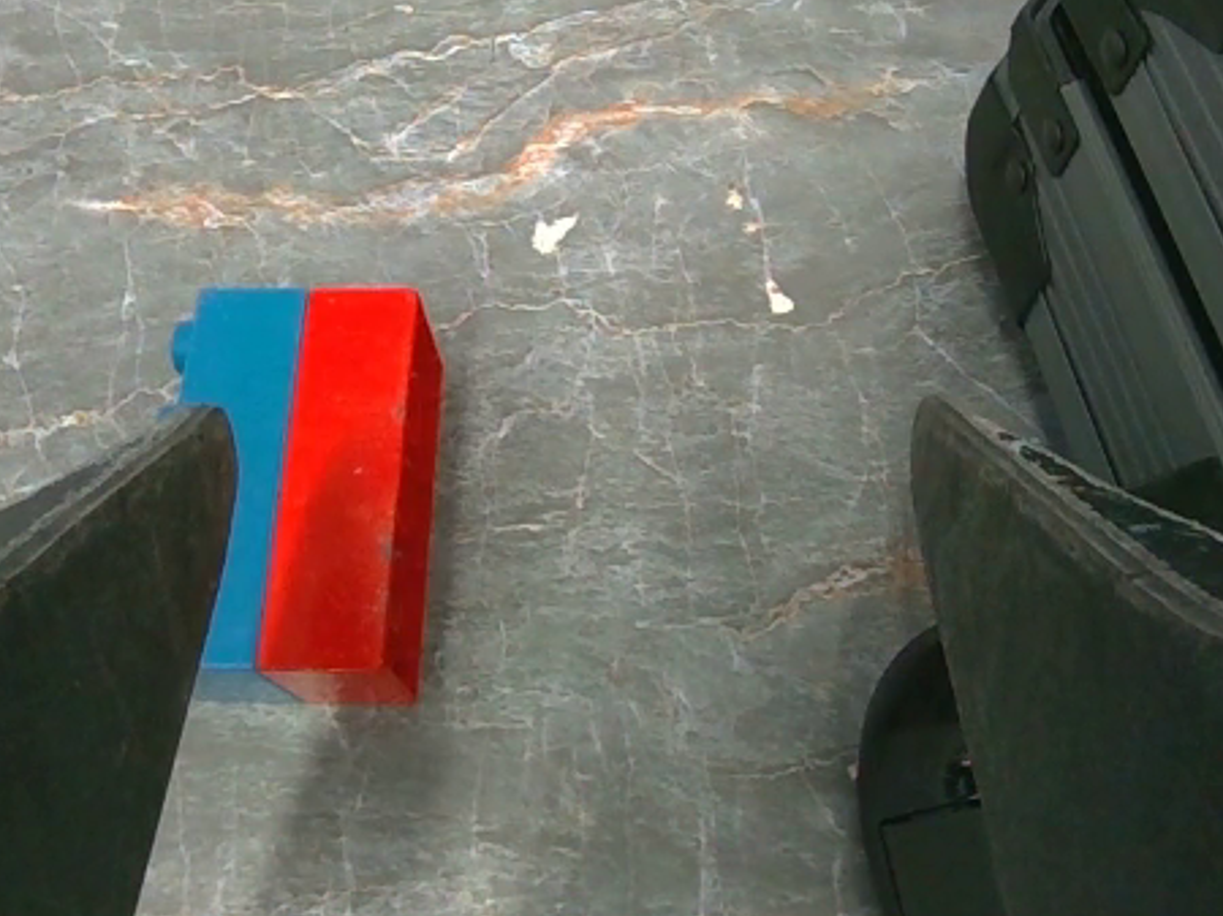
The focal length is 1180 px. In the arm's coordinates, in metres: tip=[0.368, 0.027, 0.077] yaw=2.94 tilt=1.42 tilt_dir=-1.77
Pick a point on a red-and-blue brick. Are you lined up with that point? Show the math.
Red-and-blue brick: pixel (322, 487)
Going straight down, the gripper lands at: (585, 585)
Offset right in the picture ≈ -0.040 m
Offset up in the picture ≈ 0.007 m
Picture right, in the arm's axes = (cos(yaw), sin(yaw)) = (cos(2.94), sin(2.94)) = (-0.980, 0.200)
Picture up, in the arm's axes = (-sin(yaw), cos(yaw)) = (-0.200, -0.980)
Move = offset right × picture right + offset up × picture up = -0.040 × (-0.980, 0.200) + 0.007 × (-0.200, -0.980) = (0.038, -0.015) m
Goal = tip + move = (0.368, 0.027) + (0.038, -0.015) = (0.406, 0.012) m
Length of the move = √(0.038² + (-0.015)²) = 0.041 m
Lined up (within 0.02 m)? 0.041 ≥ 0.02, so no
